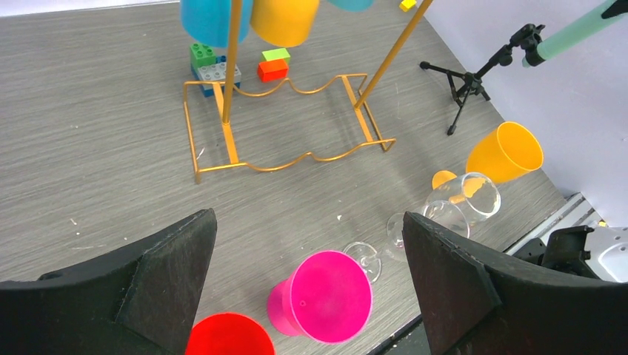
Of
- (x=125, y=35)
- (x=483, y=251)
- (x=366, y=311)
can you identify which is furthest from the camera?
(x=125, y=35)

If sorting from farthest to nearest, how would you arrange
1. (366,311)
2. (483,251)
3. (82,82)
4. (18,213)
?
(82,82) → (18,213) → (366,311) → (483,251)

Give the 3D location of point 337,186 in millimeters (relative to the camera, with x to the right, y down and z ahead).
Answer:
(40, 14, 546)

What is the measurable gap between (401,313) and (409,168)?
0.262 metres

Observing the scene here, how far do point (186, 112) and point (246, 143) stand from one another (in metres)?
0.108

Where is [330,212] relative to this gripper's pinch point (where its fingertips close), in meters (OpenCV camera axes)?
(0.030, 0.038, 0.372)

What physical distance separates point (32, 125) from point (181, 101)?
202 millimetres

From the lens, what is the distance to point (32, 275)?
14.72 inches

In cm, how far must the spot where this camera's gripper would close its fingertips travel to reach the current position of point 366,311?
20.0

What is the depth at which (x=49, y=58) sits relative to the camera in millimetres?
494

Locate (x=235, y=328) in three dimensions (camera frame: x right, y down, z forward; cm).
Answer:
(-6.9, 13.1, 27.9)

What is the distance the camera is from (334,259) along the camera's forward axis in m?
0.333

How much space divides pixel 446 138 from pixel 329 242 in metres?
0.363

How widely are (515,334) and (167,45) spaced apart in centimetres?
64.6

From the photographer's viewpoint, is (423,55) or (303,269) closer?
(303,269)

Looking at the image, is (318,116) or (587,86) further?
(587,86)

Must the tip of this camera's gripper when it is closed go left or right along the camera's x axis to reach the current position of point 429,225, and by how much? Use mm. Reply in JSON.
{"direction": "right", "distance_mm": 46}

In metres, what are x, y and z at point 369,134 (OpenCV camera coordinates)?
(0.096, -0.075, 0.554)

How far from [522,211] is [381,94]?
1.237 ft

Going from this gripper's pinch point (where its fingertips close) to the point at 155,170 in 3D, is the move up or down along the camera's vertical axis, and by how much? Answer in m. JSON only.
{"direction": "up", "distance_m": 0.030}

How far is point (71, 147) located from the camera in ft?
1.468

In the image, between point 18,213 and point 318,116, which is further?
point 318,116

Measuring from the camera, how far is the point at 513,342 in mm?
68

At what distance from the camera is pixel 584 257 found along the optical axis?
17.14 inches

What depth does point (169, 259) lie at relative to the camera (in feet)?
0.335

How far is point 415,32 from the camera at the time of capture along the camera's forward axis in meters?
0.804

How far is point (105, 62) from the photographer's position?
51.9 cm
